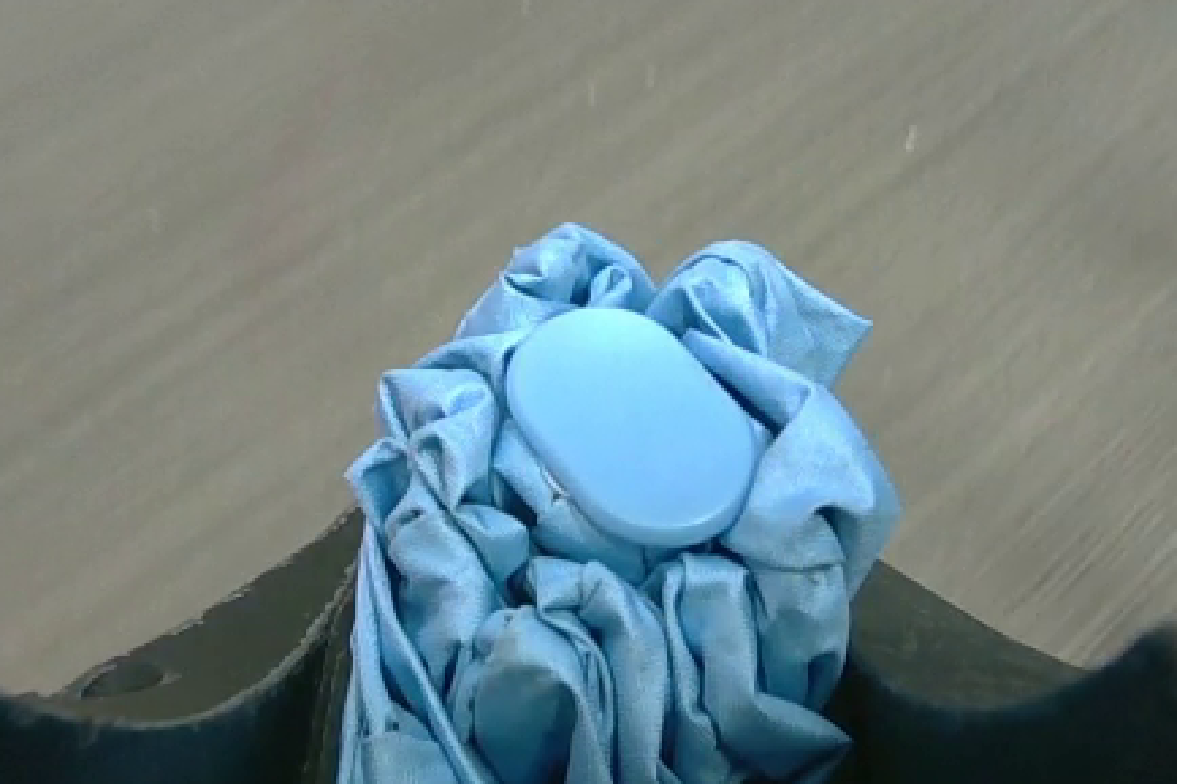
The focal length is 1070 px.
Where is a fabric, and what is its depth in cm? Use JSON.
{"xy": [592, 752], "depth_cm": 7.8}
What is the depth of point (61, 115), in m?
0.386
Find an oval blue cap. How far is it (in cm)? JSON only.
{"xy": [622, 413], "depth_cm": 9.2}
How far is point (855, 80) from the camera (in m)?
0.357
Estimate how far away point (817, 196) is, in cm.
33.2
